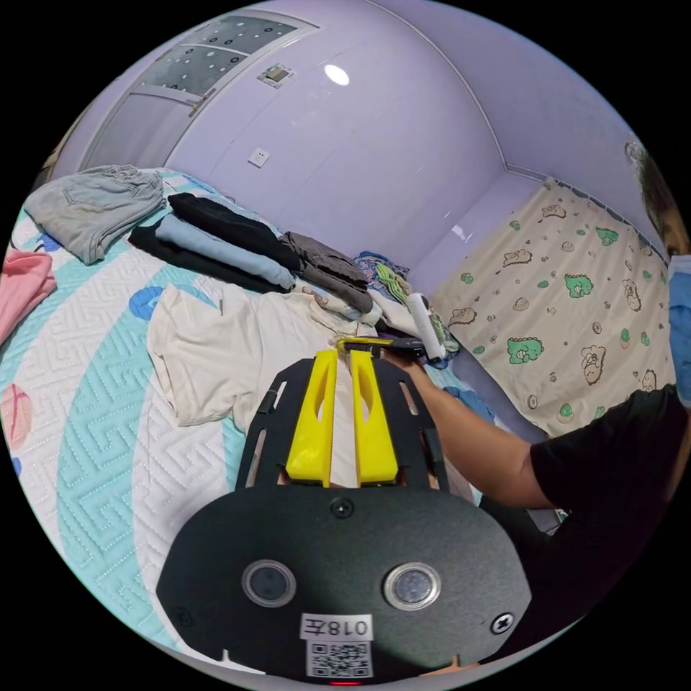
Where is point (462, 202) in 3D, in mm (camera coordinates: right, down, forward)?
(1100, -1426, 1436)

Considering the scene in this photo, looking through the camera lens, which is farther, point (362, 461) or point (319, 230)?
point (319, 230)

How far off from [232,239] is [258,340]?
0.842ft

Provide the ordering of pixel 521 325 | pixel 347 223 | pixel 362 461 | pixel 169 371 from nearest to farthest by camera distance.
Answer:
1. pixel 362 461
2. pixel 169 371
3. pixel 521 325
4. pixel 347 223

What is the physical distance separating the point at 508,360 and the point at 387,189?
4.836 feet

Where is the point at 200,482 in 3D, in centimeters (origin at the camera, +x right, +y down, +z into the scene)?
(-11.5, 10.2, 11.3)

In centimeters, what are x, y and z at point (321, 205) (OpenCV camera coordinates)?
(-17.9, -100.4, 117.3)

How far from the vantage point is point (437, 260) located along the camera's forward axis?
1.657 m

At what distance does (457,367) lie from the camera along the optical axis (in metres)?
1.382

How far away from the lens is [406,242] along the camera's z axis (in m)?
1.608

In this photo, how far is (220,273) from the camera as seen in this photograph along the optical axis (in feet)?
1.147

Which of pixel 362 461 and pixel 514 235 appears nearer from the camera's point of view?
pixel 362 461

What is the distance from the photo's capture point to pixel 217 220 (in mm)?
319

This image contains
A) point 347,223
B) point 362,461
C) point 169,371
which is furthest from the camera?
point 347,223

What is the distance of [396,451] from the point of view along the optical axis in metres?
0.067

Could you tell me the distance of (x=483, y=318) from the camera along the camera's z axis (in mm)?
1226

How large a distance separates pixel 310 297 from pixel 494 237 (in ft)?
5.518

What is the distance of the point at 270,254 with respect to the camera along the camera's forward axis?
42.5cm

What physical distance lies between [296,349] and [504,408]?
1363mm

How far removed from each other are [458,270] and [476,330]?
0.547 meters

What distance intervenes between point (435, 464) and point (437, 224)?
2.089 meters

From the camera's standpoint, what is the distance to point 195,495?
10.2 cm

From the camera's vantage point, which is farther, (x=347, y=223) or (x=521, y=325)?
(x=347, y=223)
